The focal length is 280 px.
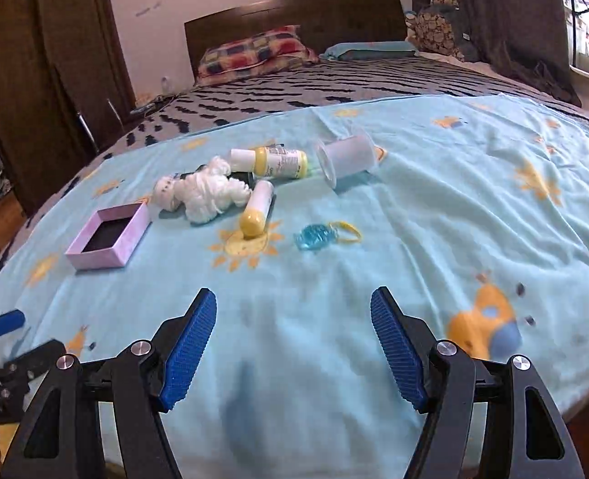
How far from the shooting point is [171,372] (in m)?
0.07

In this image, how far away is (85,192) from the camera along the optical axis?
41.5 centimetres

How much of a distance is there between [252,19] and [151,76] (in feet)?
2.67

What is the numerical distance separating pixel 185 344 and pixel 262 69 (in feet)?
4.89

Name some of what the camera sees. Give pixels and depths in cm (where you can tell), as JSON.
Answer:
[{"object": "small blue wrapper", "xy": [314, 239], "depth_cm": 20.5}, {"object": "white crumpled wad", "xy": [210, 187], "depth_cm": 24.3}, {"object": "clear plastic cup", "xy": [347, 160]}, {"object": "yellow-capped tube", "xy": [257, 207], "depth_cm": 23.0}, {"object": "light blue blanket", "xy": [336, 356], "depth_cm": 13.1}, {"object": "open pink box", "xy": [97, 261], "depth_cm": 21.6}]

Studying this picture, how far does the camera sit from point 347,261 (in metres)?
0.18

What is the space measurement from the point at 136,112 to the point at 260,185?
5.615ft

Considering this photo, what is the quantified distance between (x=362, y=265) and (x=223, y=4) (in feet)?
6.46

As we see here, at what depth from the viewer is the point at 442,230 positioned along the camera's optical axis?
0.570 feet

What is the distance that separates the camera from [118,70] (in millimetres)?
1428

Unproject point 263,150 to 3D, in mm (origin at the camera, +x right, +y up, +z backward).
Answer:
(-31, 88, -268)

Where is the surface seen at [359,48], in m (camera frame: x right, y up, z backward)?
(0.360, 1.029, -1.237)

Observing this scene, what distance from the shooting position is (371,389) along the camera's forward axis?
0.12m

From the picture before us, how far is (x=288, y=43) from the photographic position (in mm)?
1230

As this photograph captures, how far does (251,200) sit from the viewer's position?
24.1cm

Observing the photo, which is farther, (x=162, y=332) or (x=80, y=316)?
(x=80, y=316)

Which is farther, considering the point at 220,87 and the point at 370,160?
the point at 220,87

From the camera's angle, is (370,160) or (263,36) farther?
(263,36)
